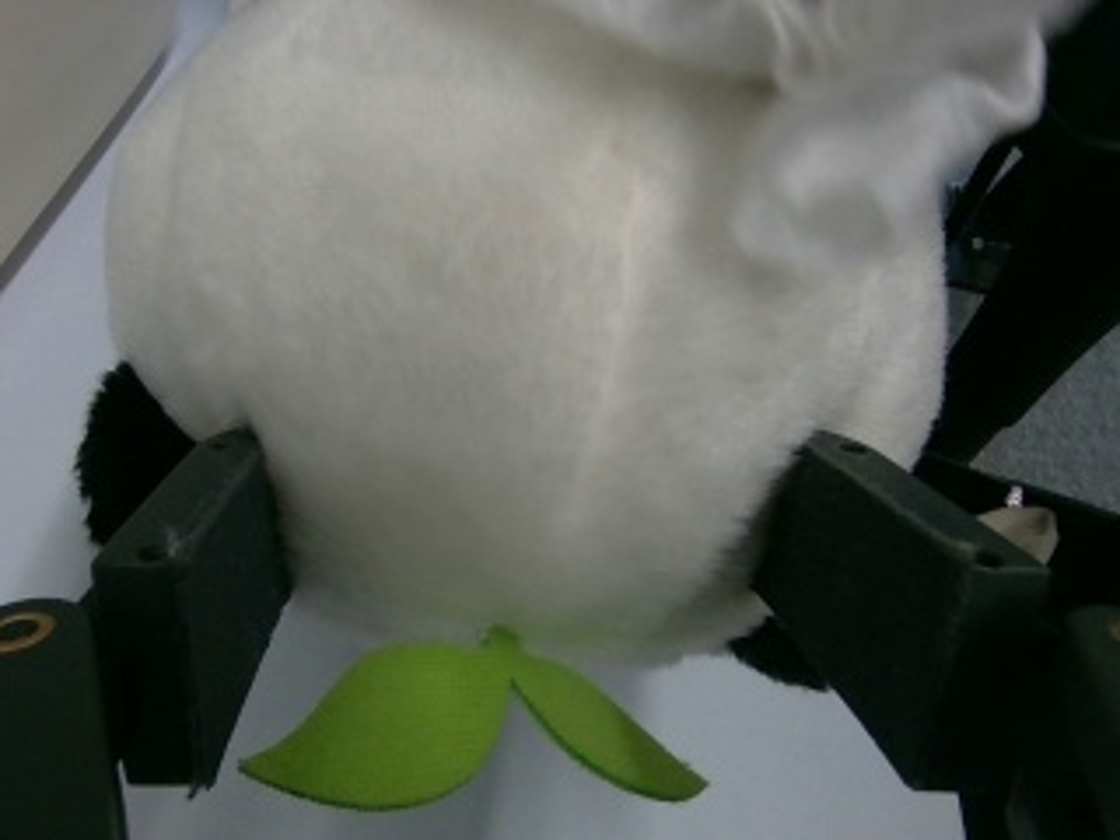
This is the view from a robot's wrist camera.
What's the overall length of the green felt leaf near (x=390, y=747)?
~2.3 centimeters
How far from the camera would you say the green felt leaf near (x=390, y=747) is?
~7.6 centimeters
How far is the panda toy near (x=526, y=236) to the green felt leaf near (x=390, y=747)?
~5.2 centimeters
